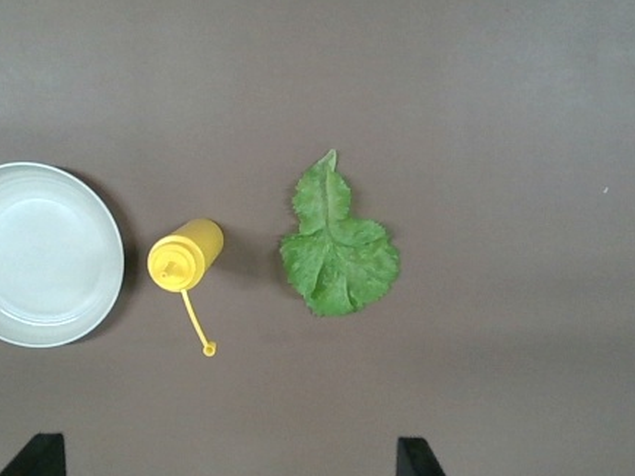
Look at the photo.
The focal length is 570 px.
Query: Under 100 cm from the camera, the surface at 158,289? Return a boolean.
Result: True
Query: i need the depth for the surface at 355,196
In cm, please. Tell me briefly.
Result: Its depth is about 59.4 cm.
Query: Could you estimate how far the surface at 113,419 is from the camera (cm)? Tell me briefly.
Result: About 62.4 cm from the camera.
